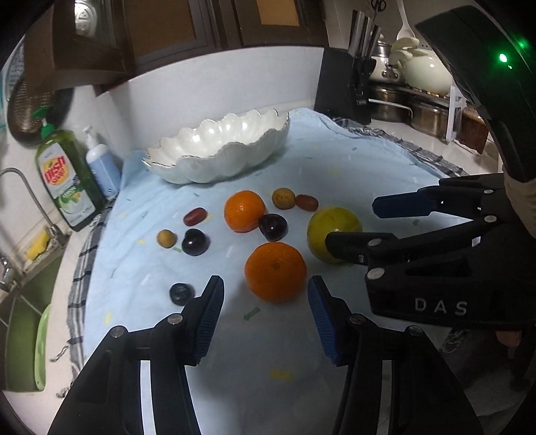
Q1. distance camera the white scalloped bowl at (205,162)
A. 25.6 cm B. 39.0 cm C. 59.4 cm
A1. A

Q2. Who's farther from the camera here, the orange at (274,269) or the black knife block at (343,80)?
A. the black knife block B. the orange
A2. A

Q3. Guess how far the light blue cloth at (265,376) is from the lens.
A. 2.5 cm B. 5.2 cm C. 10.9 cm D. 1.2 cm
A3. C

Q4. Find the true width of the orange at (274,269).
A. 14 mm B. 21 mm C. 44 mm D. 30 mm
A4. C

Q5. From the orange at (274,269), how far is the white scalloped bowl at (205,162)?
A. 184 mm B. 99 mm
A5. A

